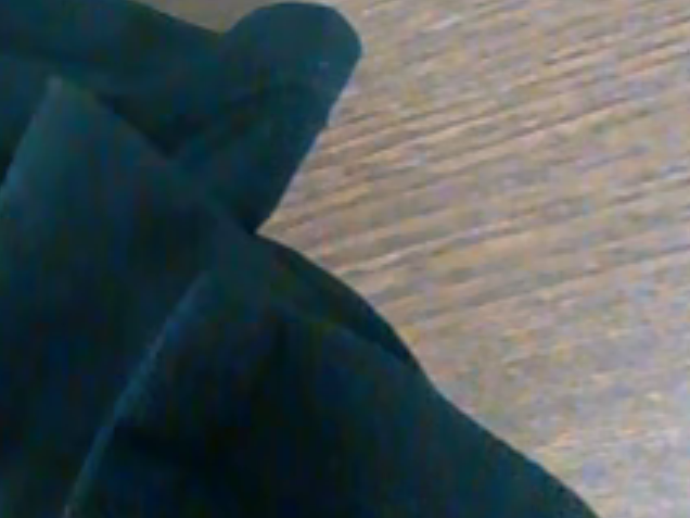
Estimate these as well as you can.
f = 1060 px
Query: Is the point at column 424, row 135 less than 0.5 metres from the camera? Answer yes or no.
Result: Yes.
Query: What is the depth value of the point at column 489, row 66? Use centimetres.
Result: It's roughly 23.6 centimetres from the lens.
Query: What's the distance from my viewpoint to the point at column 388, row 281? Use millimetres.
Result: 240 millimetres from the camera.
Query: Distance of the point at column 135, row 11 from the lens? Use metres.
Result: Roughly 0.249 metres from the viewpoint.
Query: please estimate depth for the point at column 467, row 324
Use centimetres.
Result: 23.7 centimetres or so.
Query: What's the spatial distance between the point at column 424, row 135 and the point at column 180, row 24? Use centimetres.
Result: Roughly 6.3 centimetres.
